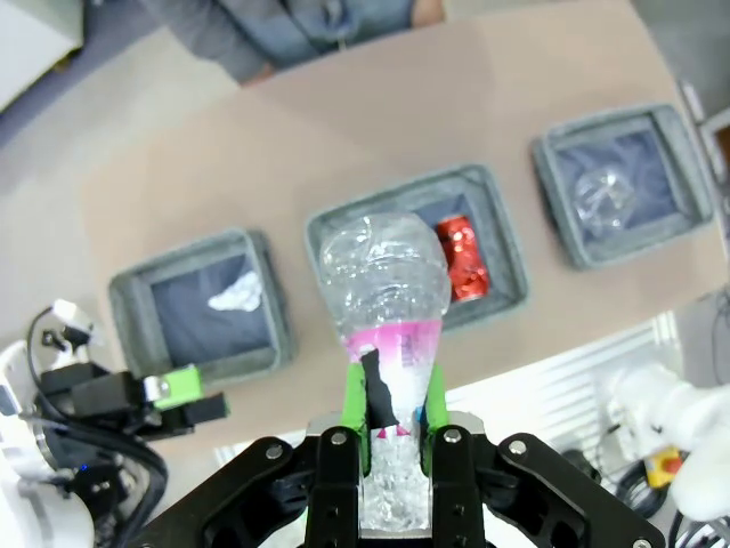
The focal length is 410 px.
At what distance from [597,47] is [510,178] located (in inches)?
13.07

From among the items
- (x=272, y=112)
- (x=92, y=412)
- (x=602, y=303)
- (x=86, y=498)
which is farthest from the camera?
(x=86, y=498)

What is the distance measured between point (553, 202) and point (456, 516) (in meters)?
0.598

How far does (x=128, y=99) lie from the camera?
1673mm

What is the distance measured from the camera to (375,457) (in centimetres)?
12.3

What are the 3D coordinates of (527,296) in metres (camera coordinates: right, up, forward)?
(0.230, -0.017, 0.556)

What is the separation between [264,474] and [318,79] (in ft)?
2.267

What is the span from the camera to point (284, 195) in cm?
67.3

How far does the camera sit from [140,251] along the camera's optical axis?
70.8 cm

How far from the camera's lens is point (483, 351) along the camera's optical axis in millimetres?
644

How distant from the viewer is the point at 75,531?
0.297 m

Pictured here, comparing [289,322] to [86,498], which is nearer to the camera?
[289,322]

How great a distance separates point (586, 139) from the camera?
60.0 cm

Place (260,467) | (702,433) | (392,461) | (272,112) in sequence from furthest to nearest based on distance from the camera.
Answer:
(272,112)
(702,433)
(392,461)
(260,467)

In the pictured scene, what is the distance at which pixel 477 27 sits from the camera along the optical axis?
623 mm

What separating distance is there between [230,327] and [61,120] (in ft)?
6.659

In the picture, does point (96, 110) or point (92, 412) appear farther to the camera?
point (96, 110)

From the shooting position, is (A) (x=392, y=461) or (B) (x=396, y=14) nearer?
(A) (x=392, y=461)

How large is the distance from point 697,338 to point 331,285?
1.980m

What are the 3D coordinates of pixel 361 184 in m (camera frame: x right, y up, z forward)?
(-0.003, 0.159, 0.657)

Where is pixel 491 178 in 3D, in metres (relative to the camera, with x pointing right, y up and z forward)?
(0.180, 0.148, 0.559)

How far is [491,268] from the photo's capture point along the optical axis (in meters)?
0.631

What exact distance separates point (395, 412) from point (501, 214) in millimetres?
503
